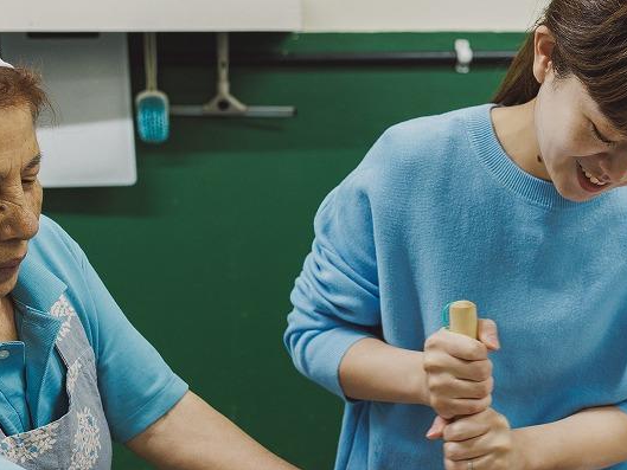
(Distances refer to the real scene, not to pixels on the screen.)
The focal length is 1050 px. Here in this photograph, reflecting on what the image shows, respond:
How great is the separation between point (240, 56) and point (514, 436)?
1.43m

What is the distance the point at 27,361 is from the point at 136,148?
1.25m

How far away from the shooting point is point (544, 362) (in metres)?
1.34

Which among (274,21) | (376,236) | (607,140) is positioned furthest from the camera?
(274,21)

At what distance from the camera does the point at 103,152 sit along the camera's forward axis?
2.43m

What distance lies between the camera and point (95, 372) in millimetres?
1444

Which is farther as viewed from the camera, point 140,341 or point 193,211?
point 193,211

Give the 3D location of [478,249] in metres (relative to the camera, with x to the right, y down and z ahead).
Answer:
(0.21, 0.02, 1.34)

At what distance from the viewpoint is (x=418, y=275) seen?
4.51ft

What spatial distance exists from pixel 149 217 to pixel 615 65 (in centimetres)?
161

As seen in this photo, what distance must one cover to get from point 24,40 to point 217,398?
3.06 feet

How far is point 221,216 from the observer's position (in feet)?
8.36

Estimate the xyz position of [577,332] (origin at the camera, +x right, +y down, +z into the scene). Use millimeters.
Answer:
(339, 125, 1323)

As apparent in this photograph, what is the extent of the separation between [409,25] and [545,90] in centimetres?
132

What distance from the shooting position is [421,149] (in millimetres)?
1359

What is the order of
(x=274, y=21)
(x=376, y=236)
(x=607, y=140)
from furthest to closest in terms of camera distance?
(x=274, y=21) > (x=376, y=236) > (x=607, y=140)

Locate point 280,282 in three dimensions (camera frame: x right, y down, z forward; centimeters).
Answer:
(-8, 11, 259)

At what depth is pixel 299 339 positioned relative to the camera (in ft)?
4.80

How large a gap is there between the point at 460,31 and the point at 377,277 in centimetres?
128

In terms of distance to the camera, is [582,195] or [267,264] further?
[267,264]

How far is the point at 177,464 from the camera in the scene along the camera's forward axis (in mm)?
1517

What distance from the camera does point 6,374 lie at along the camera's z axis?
1.27 m
